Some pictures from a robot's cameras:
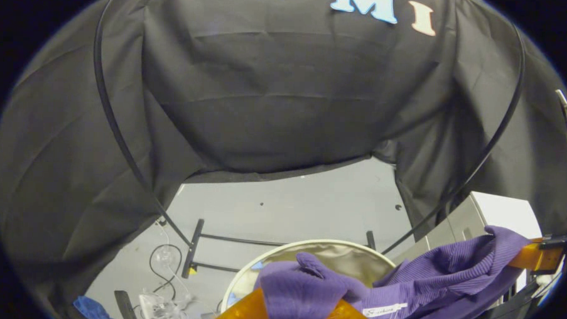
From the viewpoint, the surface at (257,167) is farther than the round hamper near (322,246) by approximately 78 cm.
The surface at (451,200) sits 84 cm from the camera.
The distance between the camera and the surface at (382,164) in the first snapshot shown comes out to 134 cm.
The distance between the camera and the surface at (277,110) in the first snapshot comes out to 96 cm.
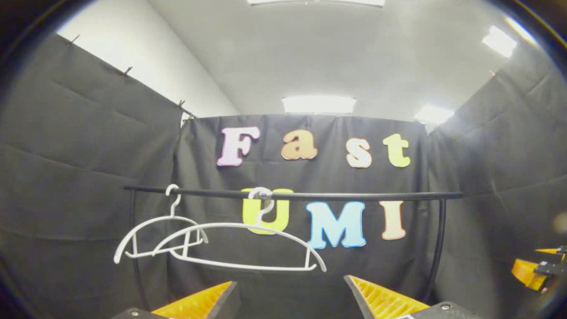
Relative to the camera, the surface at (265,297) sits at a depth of 91 cm.
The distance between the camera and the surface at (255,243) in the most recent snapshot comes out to 108 cm.
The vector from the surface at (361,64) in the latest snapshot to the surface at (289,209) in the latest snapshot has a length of 230 cm.
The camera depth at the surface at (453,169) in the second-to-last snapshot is 90 cm.
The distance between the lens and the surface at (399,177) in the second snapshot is 103 cm.
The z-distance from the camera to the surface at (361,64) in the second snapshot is 225 cm.
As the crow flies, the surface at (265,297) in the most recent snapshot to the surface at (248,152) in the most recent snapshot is 107 cm.
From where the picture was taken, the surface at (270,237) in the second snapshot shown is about 110 cm away.
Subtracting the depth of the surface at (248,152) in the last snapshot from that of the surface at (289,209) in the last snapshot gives -18 cm.
